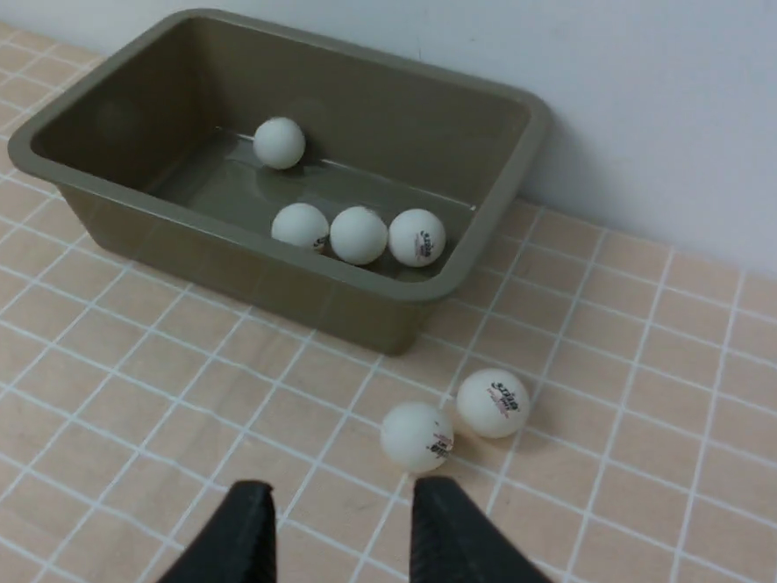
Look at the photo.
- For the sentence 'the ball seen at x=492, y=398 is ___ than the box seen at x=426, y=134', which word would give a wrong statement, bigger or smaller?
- bigger
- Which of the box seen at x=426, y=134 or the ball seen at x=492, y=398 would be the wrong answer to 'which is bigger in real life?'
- the ball
